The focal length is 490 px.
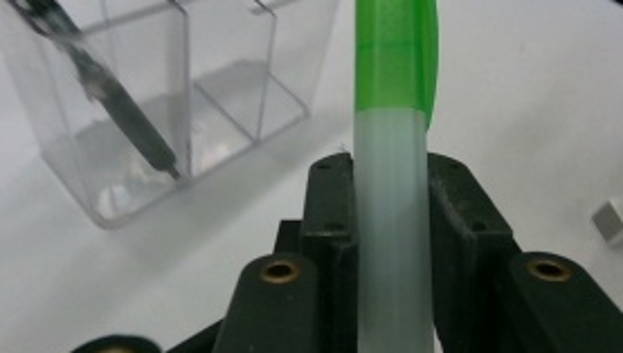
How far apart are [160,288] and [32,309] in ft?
0.15

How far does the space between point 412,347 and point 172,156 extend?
15.0 centimetres

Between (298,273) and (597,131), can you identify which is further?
(597,131)

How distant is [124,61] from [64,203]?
0.09 metres

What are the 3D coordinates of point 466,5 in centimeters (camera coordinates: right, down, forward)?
(12.7, -14.0, 38.6)

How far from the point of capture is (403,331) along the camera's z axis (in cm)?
8.6

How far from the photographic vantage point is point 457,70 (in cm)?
33.0

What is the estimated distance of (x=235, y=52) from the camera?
0.19 meters

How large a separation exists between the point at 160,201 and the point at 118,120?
63 millimetres

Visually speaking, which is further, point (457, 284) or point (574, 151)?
point (574, 151)

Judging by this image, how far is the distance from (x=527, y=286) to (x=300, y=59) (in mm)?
179

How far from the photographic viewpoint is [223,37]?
0.18 meters

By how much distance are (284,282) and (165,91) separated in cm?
12.8

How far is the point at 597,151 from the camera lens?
30.2 cm

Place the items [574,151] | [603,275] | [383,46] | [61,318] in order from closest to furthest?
[383,46]
[61,318]
[603,275]
[574,151]

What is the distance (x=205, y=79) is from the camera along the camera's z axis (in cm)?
18.9

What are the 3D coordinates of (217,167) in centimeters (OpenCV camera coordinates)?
(-4.6, -0.5, 24.4)

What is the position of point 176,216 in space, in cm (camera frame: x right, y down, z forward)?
(-6.0, 1.8, 22.3)

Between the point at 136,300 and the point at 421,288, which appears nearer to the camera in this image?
the point at 421,288

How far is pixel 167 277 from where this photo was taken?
8.07 inches

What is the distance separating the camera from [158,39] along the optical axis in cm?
15.9

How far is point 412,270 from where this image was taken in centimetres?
8.9

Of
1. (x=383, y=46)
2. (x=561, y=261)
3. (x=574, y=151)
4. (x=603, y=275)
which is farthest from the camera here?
(x=574, y=151)
